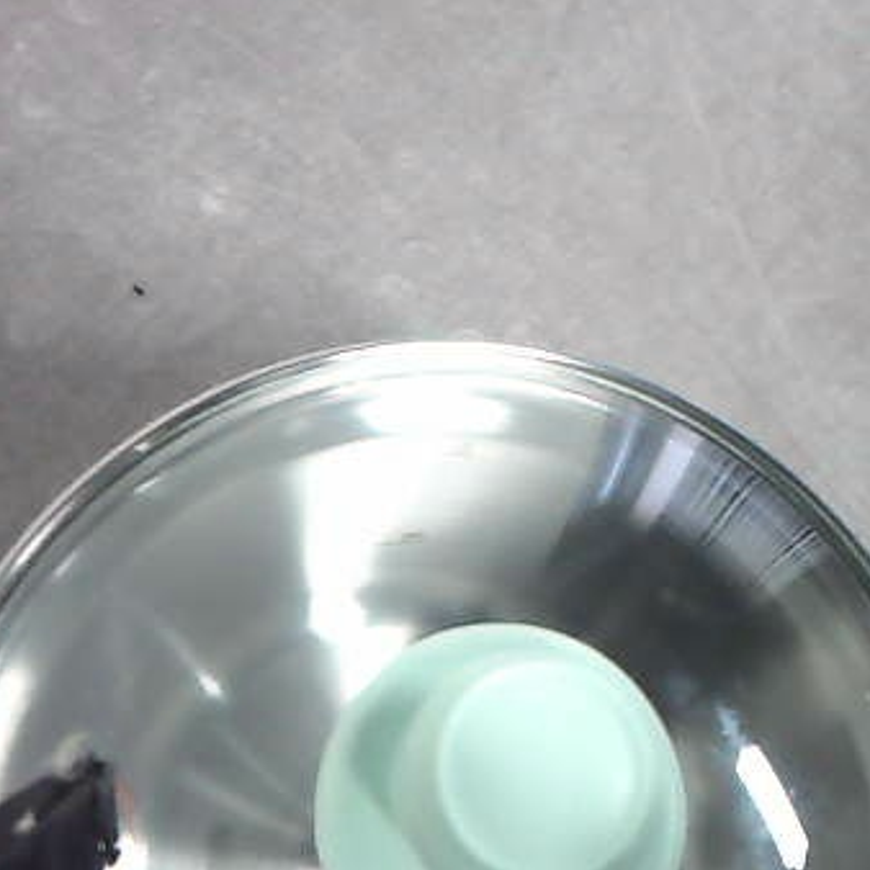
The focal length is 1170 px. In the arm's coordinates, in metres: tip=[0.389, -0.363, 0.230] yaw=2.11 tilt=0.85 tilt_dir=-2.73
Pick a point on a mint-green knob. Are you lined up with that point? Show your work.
Mint-green knob: at (505, 804)
Where the gripper would land if it went straight down: (520, 809)
Gap right in the image: about -0.002 m
Gap up in the image: about 0.001 m
Image right, in the arm's axes = (cos(yaw), sin(yaw)) = (cos(2.11), sin(2.11)) = (-0.513, 0.858)
Image up, in the arm's axes = (-sin(yaw), cos(yaw)) = (-0.858, -0.513)
Move = gap right * image right + gap up * image up = -0.002 * (-0.513, 0.858) + 0.001 * (-0.858, -0.513) = (0.000, -0.002) m
New position = tip + move = (0.389, -0.363) + (0.000, -0.002) = (0.389, -0.365) m
Length of the move = sqrt(0.000^2 + (-0.002)^2) = 0.002 m
Lined up (within 0.02 m)? 0.002 < 0.02, so yes
